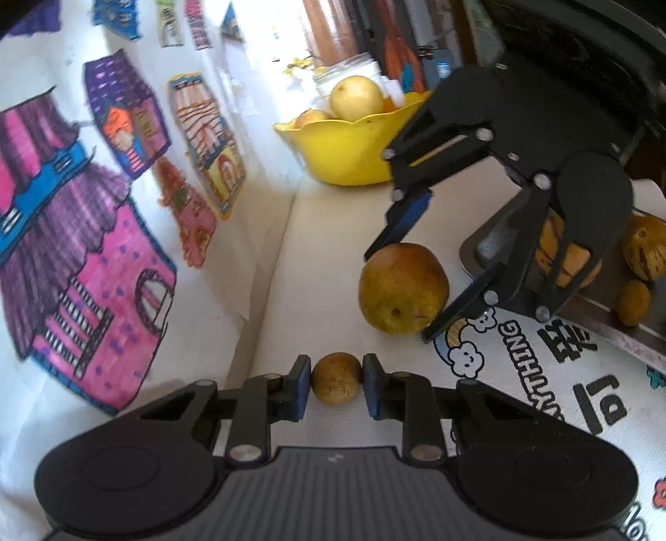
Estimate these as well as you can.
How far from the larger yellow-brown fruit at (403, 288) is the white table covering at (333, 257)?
around 12.7 cm
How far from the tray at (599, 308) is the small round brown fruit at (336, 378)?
around 17.2 cm
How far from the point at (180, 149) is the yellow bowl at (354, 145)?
around 20.9 cm
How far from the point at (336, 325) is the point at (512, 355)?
around 11.3 cm
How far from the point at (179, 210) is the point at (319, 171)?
around 25.7 cm
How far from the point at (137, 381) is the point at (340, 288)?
around 16.5 cm
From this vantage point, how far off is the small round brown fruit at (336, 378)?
around 14.4 cm
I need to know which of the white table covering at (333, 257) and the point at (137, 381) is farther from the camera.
the white table covering at (333, 257)
